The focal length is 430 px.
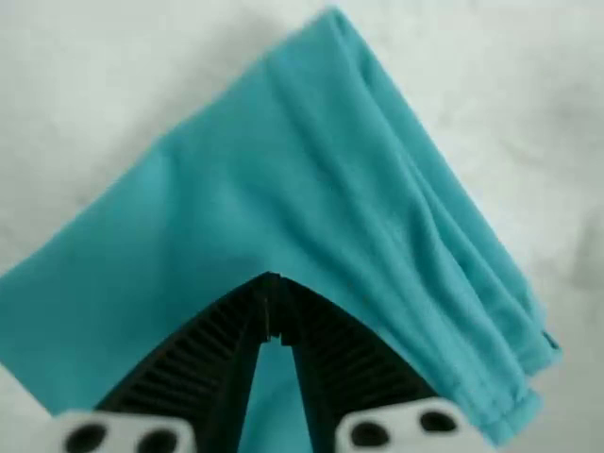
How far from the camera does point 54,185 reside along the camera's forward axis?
0.150m

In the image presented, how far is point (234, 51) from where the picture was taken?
0.134m

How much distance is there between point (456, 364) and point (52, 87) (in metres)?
0.174

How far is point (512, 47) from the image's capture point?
0.132 metres

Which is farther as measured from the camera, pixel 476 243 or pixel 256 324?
pixel 476 243

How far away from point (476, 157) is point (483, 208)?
0.019 metres

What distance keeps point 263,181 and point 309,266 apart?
35 millimetres

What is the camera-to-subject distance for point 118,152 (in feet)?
0.478

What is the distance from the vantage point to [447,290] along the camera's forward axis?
6.13 inches

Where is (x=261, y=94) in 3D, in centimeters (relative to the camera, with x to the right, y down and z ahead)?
(-1.2, -4.2, 13.7)

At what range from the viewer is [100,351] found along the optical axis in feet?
0.531

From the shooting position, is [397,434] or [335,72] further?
[335,72]

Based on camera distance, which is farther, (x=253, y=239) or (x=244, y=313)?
(x=253, y=239)

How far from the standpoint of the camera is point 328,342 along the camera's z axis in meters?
0.100

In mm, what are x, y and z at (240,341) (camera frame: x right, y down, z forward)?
(-14, 27, 101)

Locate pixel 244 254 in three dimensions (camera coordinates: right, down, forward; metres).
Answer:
(-0.020, 0.010, 0.150)

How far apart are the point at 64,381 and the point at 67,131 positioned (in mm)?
94

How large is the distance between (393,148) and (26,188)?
12.7 centimetres

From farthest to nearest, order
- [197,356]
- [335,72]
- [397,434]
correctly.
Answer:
[335,72], [197,356], [397,434]

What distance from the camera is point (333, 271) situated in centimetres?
15.3

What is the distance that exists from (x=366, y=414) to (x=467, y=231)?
95 millimetres

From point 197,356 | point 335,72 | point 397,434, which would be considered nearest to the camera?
point 397,434

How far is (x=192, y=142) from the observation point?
143mm
